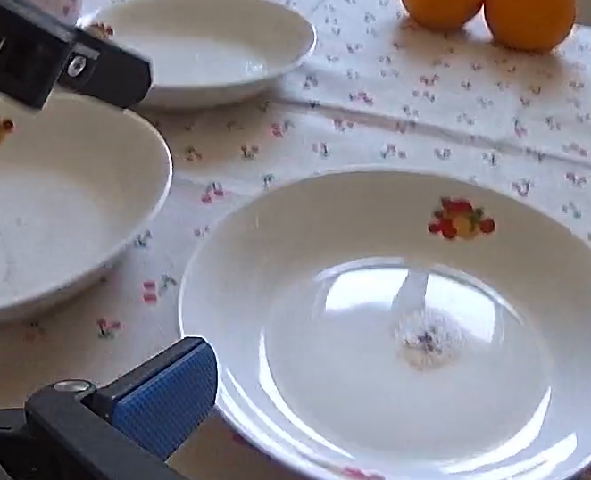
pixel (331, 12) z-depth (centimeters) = 58.4
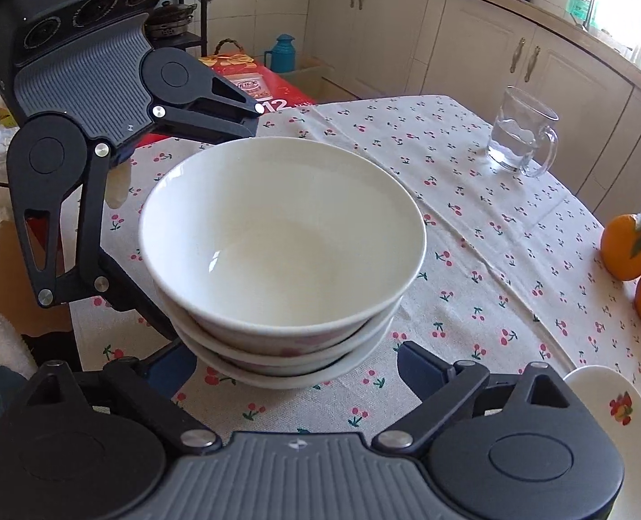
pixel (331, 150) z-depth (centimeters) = 15.4
